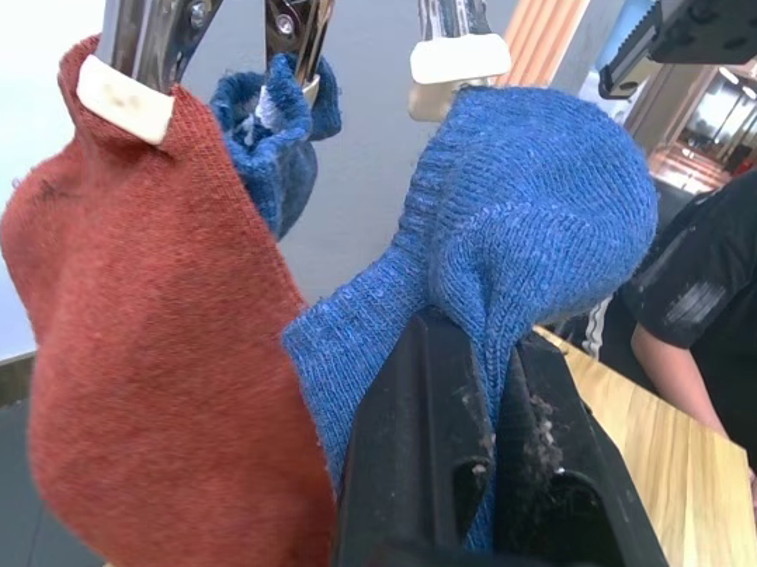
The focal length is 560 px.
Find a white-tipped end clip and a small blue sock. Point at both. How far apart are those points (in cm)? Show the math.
White-tipped end clip: pixel (457, 58), depth ≈ 11.9 cm
Small blue sock: pixel (281, 135), depth ≈ 12.1 cm
Gap in the image plane ≈ 4.1 cm
Depth gap = 12.1 - 11.9 = 0.2 cm
Distance = sqrt(gap in the image plane^2 + depth gap^2) = sqrt(4.1^2 + 0.2^2) = 4.1 cm
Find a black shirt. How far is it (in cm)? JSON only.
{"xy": [754, 282], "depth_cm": 84.6}
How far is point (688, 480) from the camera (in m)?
0.502
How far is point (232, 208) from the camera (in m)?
0.115
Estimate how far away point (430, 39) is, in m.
0.120
